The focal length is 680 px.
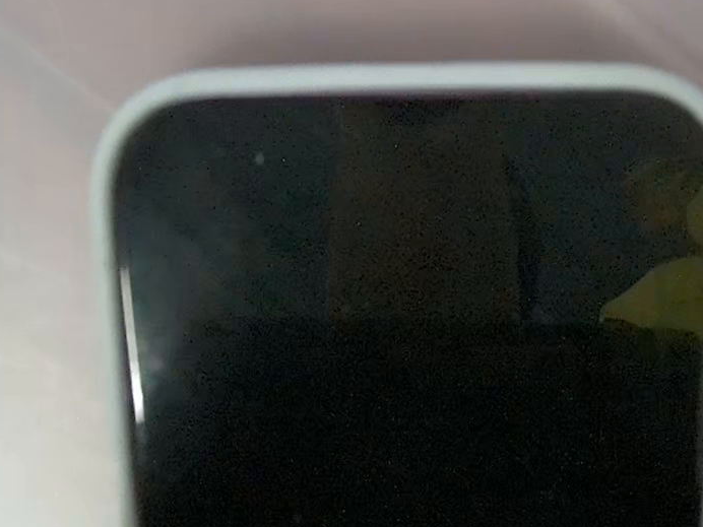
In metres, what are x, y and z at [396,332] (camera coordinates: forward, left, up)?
(0.081, -0.006, -0.007)

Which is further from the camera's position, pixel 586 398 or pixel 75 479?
pixel 75 479

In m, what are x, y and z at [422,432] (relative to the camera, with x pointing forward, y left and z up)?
(0.083, -0.009, -0.018)

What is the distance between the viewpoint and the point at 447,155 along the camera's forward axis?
77mm

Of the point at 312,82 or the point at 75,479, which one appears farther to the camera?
the point at 75,479

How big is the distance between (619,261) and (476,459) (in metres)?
0.028

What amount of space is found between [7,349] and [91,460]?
0.019 m

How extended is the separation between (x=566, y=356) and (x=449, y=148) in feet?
0.088

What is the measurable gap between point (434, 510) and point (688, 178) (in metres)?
0.047

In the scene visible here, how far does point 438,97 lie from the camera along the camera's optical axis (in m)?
0.075

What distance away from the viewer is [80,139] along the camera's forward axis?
0.303 feet

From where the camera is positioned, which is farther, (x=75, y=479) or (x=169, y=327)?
(x=75, y=479)

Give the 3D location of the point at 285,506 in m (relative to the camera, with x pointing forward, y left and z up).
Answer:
(0.086, 0.008, -0.027)

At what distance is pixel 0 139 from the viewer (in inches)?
3.65

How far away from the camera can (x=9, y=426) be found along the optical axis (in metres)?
0.104

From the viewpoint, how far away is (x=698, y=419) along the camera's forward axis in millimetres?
82

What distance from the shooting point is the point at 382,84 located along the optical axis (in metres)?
0.076

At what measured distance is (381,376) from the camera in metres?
0.082

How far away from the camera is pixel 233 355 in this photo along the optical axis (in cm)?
8.3

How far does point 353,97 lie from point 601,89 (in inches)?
1.09
